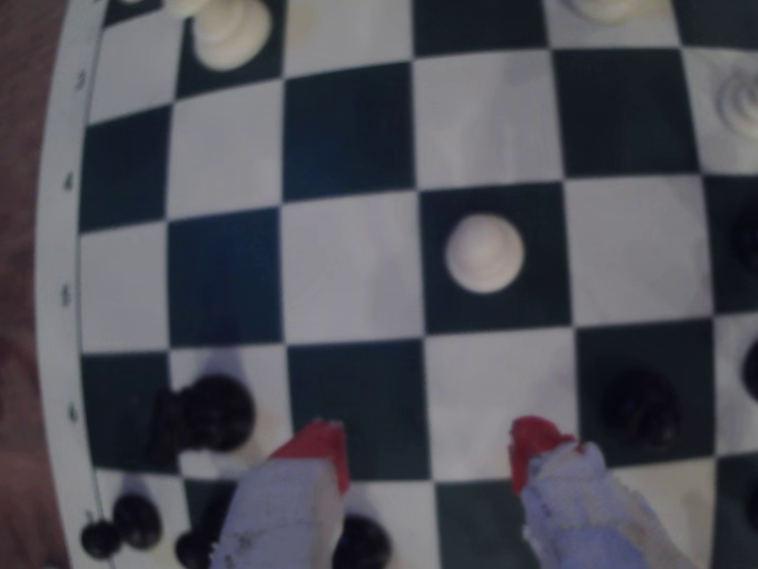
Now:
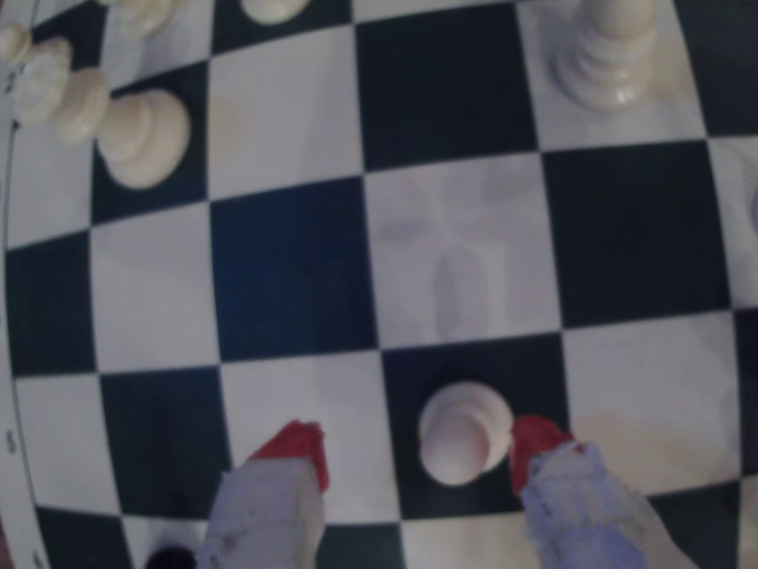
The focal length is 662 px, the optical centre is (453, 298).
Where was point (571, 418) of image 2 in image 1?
[573, 249]
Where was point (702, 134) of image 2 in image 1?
[678, 44]
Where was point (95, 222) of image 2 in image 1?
[179, 97]
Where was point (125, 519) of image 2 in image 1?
[174, 353]
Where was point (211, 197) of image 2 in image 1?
[286, 75]
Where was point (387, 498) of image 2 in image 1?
[419, 315]
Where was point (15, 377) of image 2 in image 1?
[81, 234]
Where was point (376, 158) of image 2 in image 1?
[423, 49]
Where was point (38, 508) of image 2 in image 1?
[83, 357]
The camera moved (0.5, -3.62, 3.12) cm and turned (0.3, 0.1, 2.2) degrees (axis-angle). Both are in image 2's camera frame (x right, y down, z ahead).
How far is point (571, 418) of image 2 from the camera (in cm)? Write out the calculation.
Same point in image 1: (573, 249)
Lens distortion: small
With the camera's turn undone = (573, 249) rotated by (-0.3, -0.1, -2.2) degrees = (570, 248)
Shift in y = 248 - 418 = -170 px
Pixels from centre = 248 - 298 = -50 px
Depth = (focal length * move down - pixels from centre * move ahead) / shift = (662 * (-3.62) - (-50) * 3.12) / (-170) = (-2396.44 - (-156)) / (-170) = -2240.44 / (-170) = 13.2 cm
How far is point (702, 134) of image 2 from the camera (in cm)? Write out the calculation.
Same point in image 1: (678, 44)
Lens distortion: too large to triangulate
Estimated depth: about 12.8 cm
